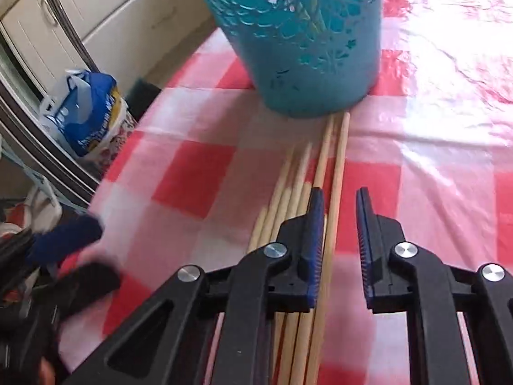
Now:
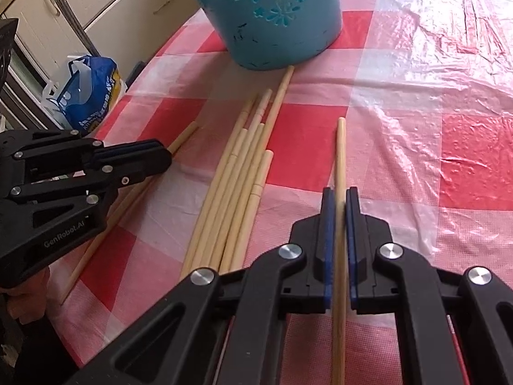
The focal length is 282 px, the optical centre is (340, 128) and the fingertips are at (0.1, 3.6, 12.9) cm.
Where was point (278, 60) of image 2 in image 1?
[317, 108]
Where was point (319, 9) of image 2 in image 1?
[365, 54]
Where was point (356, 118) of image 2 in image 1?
[411, 177]
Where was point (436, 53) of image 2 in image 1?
[479, 103]
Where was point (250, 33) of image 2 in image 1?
[291, 80]
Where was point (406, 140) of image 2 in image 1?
[462, 200]
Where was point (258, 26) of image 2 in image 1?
[302, 73]
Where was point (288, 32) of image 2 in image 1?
[333, 80]
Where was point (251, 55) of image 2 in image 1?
[288, 101]
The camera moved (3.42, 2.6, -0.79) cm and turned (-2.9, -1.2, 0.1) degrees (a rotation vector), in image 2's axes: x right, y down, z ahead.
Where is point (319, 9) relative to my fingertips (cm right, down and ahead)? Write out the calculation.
Same point in image 1: (365, 54)
Lens distortion: small
With the camera's turn undone = (365, 54) rotated by (2.9, 1.2, -0.1) degrees = (371, 38)
Parallax in x = 371 - 319 = 52 px
Pixels from centre = 371 - 340 = 31 px
Depth = (focal length * move right - pixels from centre * move ahead) / parallax = (282 * 3.42 - 31 * (-0.79)) / 52 = (964.44 - (-24.49)) / 52 = 988.93 / 52 = 19.0 cm
Right of the camera ≈ -1.5 cm
Down from the camera ≈ -8.5 cm
Offset = (right, down, depth) - fingertips = (-1.5, -8.5, 19.0) - (0.1, 3.6, 12.9) = (-1.6, -12.1, 6.1) cm
Between the fingers? no
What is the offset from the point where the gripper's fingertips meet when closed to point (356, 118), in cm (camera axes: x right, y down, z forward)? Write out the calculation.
Same point in image 1: (411, 177)
Lens distortion: small
With the camera's turn undone = (411, 177) rotated by (2.9, 1.2, -0.1) degrees = (417, 163)
Parallax in x = 417 - 356 = 61 px
Pixels from centre = 417 - 340 = 77 px
Depth = (focal length * move right - pixels from centre * move ahead) / parallax = (282 * 3.42 - 77 * (-0.79)) / 61 = (964.44 - (-60.83)) / 61 = 1025.27 / 61 = 16.8 cm
Right of the camera = (x - centre x) * depth / focal length = (356 - 340) * 16.8 / 282 = 1.0 cm
Down from the camera = (y - centre y) * depth / focal length = (118 - 128) * 16.8 / 282 = -0.6 cm
Offset = (right, down, depth) - fingertips = (1.0, -0.6, 16.8) - (0.1, 3.6, 12.9) = (0.9, -4.2, 3.9) cm
Between the fingers? no
